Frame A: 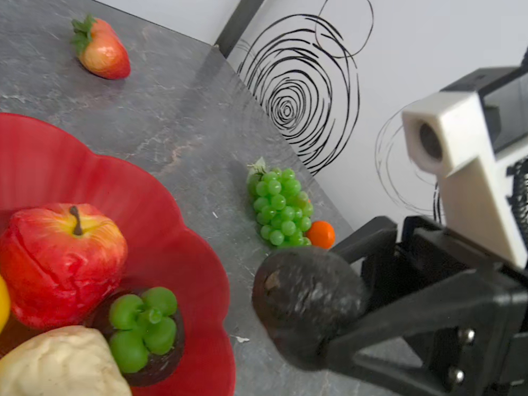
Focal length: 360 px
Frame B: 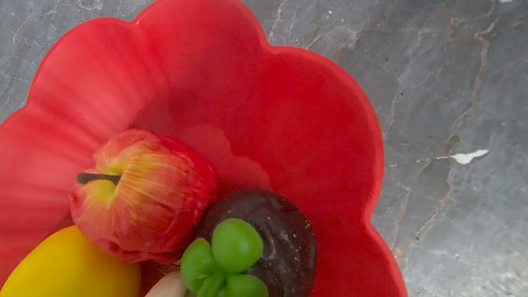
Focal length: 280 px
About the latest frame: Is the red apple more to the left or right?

left

